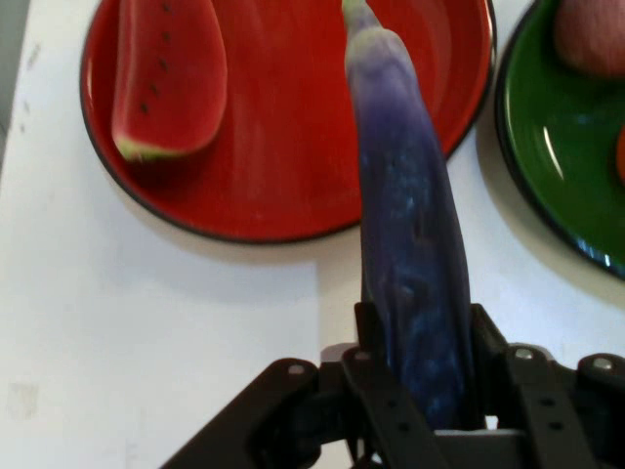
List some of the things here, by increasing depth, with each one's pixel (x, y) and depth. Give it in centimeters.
- watermelon slice: [170, 98]; 32.1 cm
- green plate: [559, 127]; 33.9 cm
- red plate: [281, 165]; 35.9 cm

